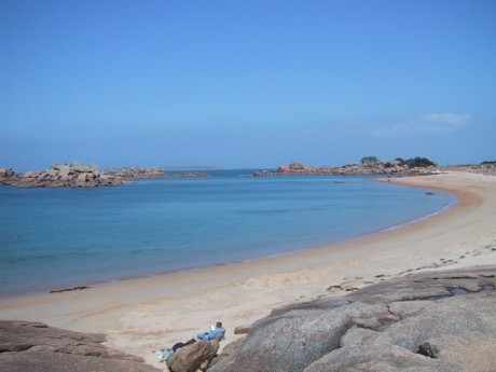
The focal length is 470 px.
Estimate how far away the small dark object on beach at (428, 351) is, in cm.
455.1
